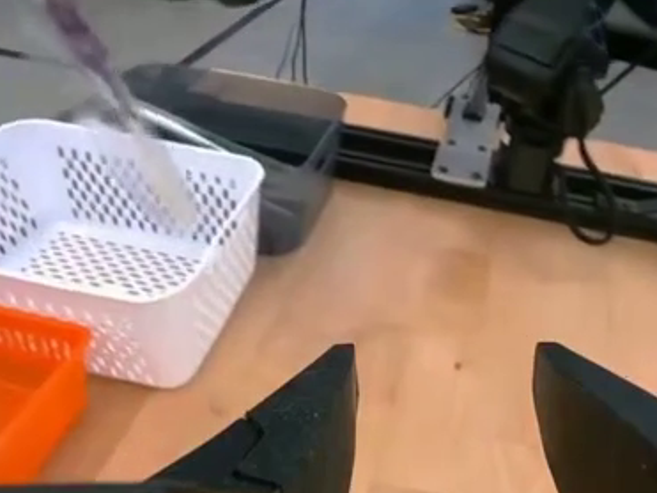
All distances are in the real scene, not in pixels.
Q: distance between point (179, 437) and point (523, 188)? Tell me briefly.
The estimated distance from point (523, 188) to point (179, 437) is 0.347 metres.
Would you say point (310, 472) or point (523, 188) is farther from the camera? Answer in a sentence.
Between point (523, 188) and point (310, 472), the one that lies farther from the camera is point (523, 188).
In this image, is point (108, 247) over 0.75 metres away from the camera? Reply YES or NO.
NO
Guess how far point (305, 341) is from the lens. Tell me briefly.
Along the camera's viewing axis, point (305, 341) is 0.387 metres out.
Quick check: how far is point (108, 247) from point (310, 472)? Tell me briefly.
Between point (108, 247) and point (310, 472), the distance is 0.420 metres.
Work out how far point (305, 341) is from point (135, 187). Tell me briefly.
The distance of point (305, 341) from point (135, 187) is about 0.172 metres.
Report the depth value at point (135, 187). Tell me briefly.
Point (135, 187) appears at a camera distance of 0.438 metres.
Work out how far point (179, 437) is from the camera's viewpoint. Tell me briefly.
Along the camera's viewing axis, point (179, 437) is 0.330 metres out.
